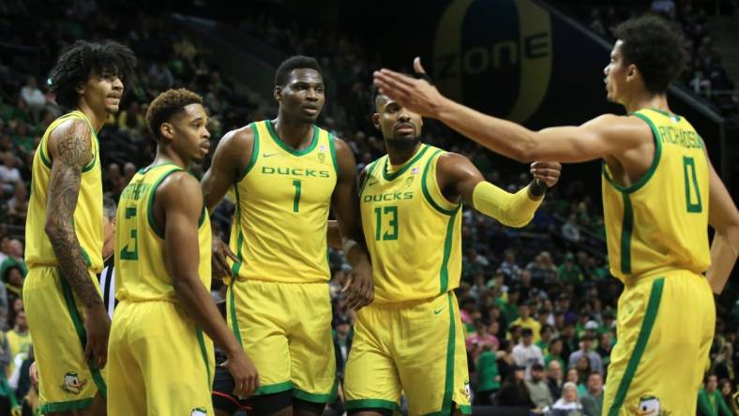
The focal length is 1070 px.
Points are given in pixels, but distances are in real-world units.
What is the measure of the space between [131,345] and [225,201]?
1136 cm

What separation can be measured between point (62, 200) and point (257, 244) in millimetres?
1082

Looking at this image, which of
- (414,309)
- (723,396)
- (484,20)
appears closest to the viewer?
(414,309)

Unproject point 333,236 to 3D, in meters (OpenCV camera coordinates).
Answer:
(-0.21, 0.17, 6.34)

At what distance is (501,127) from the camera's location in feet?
13.7

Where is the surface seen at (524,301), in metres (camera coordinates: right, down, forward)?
(2.58, 1.55, 17.78)

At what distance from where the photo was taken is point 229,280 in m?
5.82

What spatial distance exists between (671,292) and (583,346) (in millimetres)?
11474

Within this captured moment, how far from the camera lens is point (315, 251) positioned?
5816 mm

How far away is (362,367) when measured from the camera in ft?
19.0

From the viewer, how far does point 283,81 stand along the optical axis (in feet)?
19.7

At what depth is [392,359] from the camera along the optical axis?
232 inches

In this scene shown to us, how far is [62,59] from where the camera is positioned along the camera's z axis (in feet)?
18.6

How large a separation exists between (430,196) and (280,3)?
75.5 feet

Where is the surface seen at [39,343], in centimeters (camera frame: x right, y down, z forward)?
(-165, 68, 534)

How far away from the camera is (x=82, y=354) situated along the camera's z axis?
5.28 metres

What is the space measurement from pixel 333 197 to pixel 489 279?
41.9 feet

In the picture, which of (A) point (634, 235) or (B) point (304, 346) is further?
(B) point (304, 346)

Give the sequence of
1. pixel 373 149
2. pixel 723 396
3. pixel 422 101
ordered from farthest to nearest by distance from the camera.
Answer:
pixel 373 149 > pixel 723 396 > pixel 422 101

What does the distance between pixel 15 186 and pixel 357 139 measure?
8.78 metres

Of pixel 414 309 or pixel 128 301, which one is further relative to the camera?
pixel 414 309

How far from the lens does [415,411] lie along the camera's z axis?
19.3 ft

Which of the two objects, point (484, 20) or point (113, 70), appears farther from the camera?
point (484, 20)
